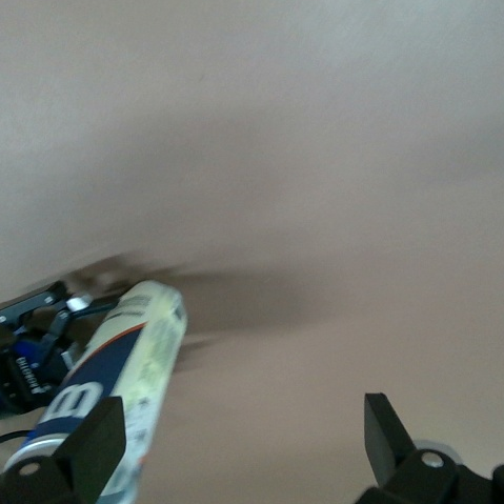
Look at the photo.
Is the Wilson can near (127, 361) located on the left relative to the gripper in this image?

yep

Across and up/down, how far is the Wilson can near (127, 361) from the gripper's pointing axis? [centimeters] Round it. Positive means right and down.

[-10, 4]

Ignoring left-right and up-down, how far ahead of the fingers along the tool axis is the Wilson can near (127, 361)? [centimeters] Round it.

14

